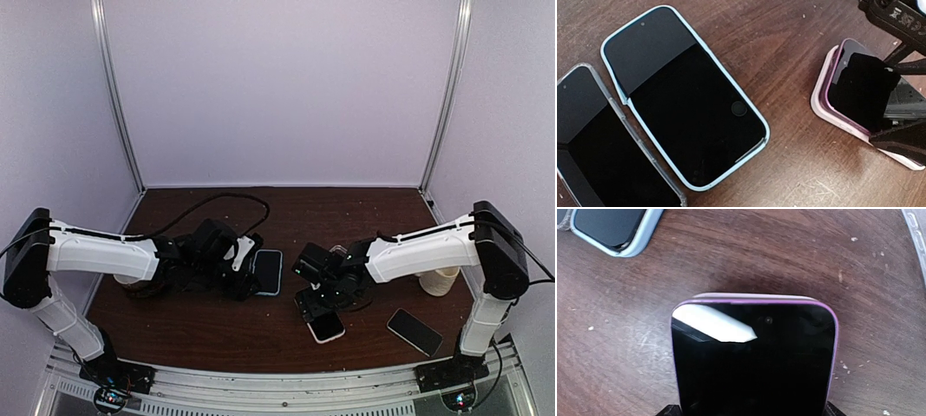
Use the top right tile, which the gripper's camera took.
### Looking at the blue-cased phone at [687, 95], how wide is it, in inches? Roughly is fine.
3 inches

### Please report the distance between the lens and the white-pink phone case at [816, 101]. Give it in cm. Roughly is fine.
19 centimeters

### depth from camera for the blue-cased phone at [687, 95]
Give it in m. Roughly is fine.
0.17 meters

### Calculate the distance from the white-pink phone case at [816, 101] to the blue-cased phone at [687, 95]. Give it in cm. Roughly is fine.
10 centimeters

